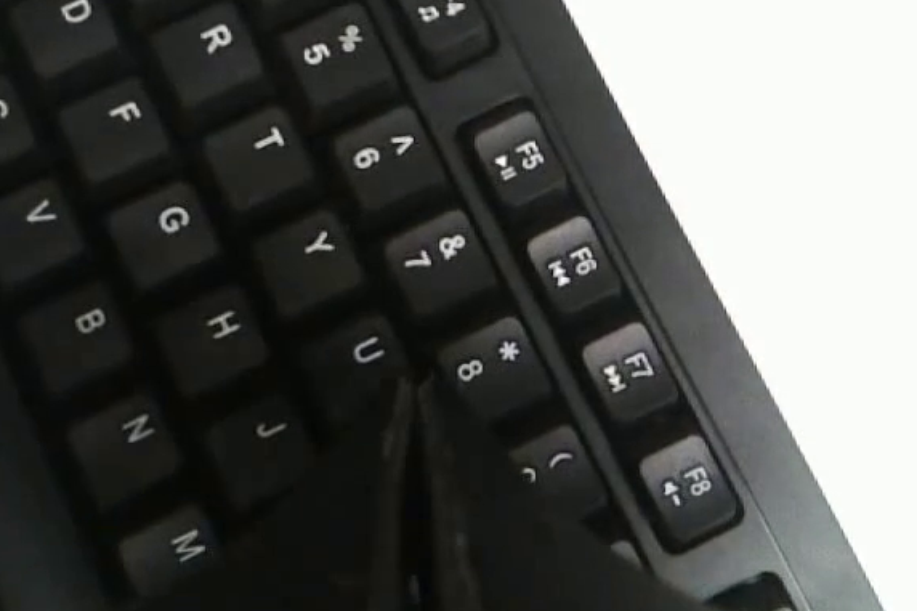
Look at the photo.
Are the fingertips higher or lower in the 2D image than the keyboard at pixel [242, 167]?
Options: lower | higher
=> lower
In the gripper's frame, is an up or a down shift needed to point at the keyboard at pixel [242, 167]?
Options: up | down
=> up
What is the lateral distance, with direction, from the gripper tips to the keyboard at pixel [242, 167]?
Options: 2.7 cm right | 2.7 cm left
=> 2.7 cm left
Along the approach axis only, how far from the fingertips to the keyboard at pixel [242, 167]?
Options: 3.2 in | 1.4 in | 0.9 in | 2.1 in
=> 0.9 in
